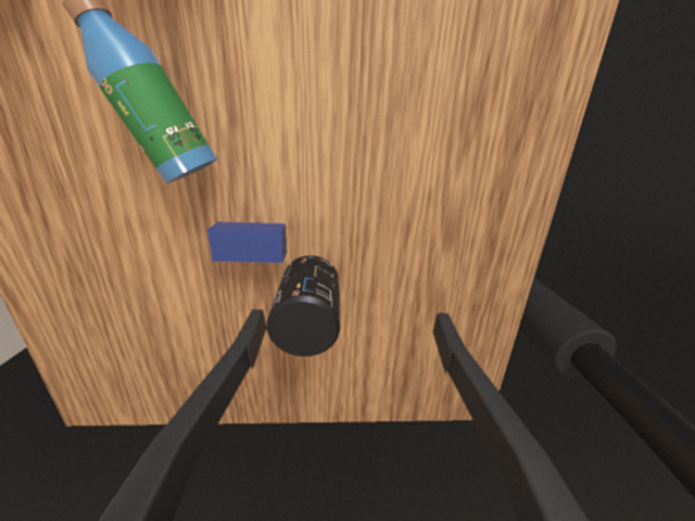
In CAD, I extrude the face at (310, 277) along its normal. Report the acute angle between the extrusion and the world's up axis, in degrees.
90 deg

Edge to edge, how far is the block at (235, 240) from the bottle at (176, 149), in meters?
0.059 meters

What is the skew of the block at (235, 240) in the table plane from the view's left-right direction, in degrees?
2 deg

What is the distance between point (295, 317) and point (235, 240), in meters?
0.120 meters

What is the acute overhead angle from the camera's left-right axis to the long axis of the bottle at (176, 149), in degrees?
65 deg

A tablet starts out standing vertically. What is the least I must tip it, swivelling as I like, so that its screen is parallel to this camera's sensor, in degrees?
66 deg

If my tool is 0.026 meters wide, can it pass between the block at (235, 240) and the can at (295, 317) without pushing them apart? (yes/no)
no

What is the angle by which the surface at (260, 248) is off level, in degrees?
0 deg

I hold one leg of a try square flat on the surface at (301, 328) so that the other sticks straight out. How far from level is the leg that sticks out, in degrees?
90 deg

